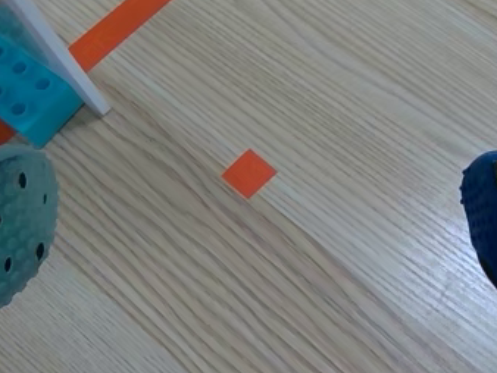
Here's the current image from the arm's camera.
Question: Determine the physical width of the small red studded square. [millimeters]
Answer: 20mm.

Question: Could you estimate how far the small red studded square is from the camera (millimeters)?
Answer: 287mm.

